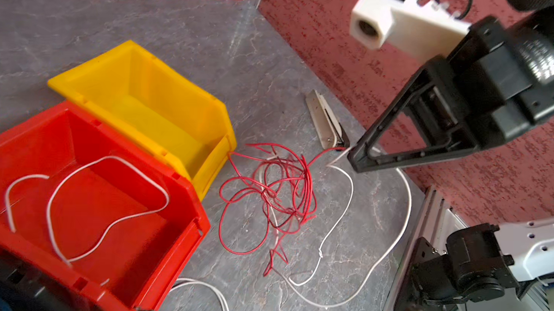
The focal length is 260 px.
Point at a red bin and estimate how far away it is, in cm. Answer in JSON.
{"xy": [126, 277], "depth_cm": 26.0}
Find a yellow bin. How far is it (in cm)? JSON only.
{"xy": [128, 89], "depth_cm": 36.6}
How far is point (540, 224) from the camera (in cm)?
33.8
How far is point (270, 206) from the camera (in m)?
0.40
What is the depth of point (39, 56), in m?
0.34
